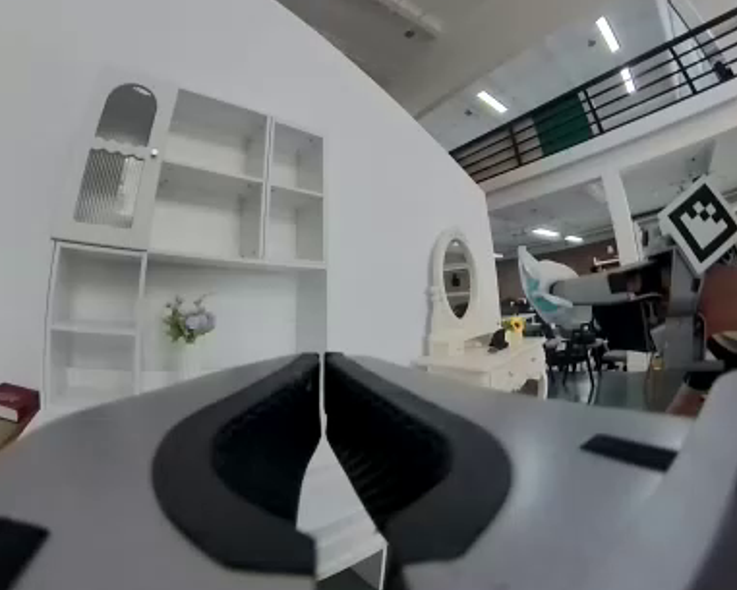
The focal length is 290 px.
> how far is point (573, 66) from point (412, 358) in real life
5.76 meters
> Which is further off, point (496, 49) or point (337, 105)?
point (496, 49)
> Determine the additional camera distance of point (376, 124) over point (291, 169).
0.42 meters
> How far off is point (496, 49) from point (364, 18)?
2.47 meters
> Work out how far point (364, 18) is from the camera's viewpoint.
3.76 meters
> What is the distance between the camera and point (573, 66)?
3.73 meters
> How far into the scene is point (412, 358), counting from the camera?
1.89 meters
